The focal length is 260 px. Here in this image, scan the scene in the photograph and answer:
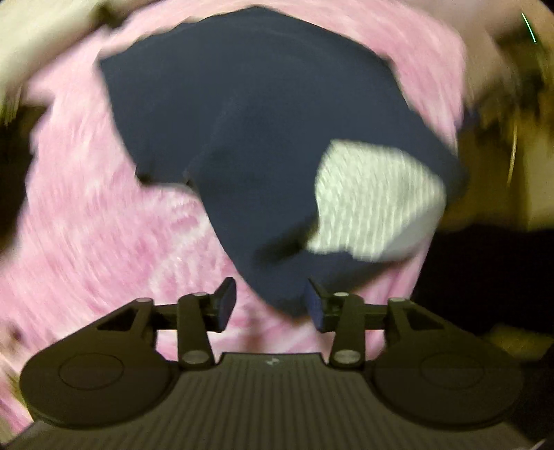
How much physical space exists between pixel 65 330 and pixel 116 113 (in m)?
0.288

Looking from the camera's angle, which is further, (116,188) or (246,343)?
(116,188)

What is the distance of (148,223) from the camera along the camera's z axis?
0.736 ft

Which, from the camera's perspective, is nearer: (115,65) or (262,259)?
(262,259)

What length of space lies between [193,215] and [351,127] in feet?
0.630

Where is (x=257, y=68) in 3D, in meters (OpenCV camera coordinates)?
(-0.021, -0.218, 0.322)

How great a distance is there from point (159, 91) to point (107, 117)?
85mm

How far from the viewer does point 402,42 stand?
0.397 m

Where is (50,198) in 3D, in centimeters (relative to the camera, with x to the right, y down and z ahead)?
(-28.2, -2.8, 23.6)

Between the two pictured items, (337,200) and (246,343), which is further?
(337,200)

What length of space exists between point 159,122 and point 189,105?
44mm

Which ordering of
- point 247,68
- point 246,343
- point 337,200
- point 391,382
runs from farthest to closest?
point 247,68, point 337,200, point 246,343, point 391,382

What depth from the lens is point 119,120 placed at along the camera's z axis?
0.951 ft

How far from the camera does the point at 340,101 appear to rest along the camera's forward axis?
0.929 ft

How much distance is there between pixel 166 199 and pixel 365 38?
0.488m

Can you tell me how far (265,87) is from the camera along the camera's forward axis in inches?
11.79

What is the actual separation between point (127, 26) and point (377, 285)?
0.793 m

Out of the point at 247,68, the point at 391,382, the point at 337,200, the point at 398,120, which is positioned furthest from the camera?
the point at 247,68

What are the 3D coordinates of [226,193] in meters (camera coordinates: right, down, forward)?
(-0.040, -0.024, 0.226)

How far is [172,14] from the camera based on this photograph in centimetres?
47.4

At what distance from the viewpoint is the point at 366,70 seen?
1.052ft

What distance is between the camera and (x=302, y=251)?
207mm

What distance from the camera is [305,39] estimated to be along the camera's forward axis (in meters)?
0.371
